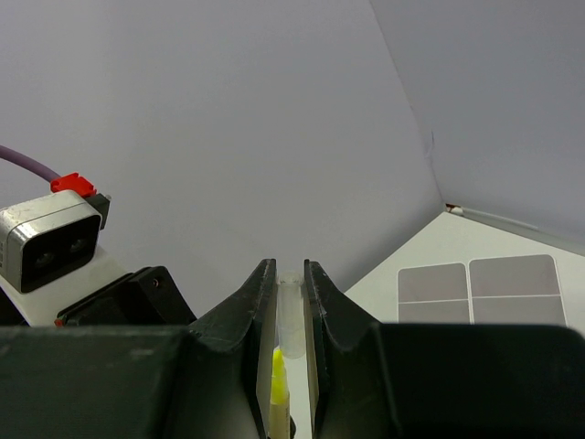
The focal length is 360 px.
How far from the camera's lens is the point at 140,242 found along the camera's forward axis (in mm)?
593

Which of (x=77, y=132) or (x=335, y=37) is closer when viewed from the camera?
(x=77, y=132)

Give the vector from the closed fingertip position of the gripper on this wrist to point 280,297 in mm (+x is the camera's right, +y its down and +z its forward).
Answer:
(-4, 13, 3)

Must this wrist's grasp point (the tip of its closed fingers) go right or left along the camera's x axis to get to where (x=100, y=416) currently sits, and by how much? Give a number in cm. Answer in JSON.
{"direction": "left", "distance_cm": 1.6}

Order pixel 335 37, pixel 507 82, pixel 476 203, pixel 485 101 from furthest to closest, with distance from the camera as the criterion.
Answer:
1. pixel 476 203
2. pixel 335 37
3. pixel 485 101
4. pixel 507 82

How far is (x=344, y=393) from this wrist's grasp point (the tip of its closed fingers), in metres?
0.096

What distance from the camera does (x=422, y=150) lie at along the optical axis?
77.3cm

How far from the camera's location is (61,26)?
47.6cm

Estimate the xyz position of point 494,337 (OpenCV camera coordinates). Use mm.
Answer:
(19, 11, 33)

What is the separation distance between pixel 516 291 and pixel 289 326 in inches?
17.36

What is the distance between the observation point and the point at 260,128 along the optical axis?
2.034 feet

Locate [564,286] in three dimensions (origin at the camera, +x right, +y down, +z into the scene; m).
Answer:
(0.409, 0.102, 0.529)

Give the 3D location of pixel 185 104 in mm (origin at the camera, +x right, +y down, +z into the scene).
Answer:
(-163, -177, 562)

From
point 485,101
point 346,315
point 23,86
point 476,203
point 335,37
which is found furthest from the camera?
point 476,203

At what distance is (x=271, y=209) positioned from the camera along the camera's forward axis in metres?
0.670

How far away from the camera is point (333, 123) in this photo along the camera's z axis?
0.673 meters

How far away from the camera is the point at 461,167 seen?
28.38 inches

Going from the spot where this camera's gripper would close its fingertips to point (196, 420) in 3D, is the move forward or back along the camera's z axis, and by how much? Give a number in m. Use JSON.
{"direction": "back", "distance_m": 0.107}

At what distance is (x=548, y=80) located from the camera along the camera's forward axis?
1.527 ft

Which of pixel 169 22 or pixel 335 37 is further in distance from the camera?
pixel 335 37

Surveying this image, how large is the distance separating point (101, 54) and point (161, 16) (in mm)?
102

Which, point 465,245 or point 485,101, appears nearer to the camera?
point 485,101

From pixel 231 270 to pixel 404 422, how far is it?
65.8 cm

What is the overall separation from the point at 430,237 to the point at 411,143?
0.663 feet

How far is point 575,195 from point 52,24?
0.784 m

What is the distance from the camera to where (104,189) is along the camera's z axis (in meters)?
0.548

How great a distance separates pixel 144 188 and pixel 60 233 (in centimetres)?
41.8
